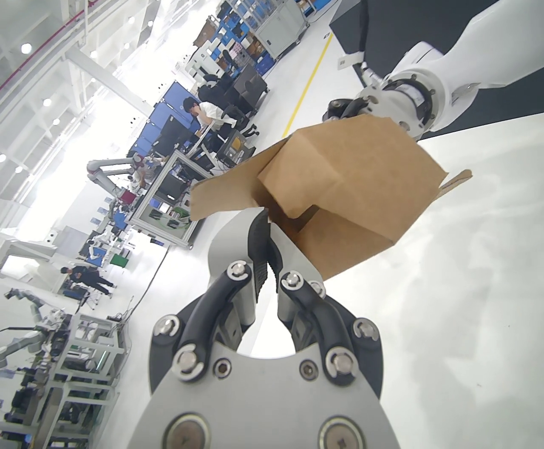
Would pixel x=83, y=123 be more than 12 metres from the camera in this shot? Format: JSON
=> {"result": false}
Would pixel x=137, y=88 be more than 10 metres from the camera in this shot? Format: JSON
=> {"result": false}
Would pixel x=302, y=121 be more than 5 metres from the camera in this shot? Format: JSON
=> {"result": false}
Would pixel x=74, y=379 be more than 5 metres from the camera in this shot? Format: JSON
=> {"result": false}
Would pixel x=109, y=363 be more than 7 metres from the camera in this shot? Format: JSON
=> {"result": false}
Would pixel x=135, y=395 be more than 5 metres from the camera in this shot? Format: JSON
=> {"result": false}
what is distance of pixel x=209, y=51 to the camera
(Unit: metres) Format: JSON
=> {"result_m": 3.9}
